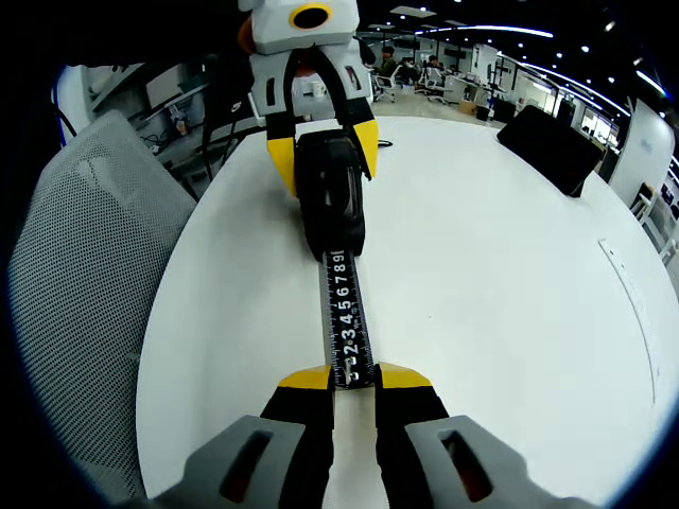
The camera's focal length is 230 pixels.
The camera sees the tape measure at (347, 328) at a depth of 13.3 centimeters.
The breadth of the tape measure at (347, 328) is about 2.2 centimeters.
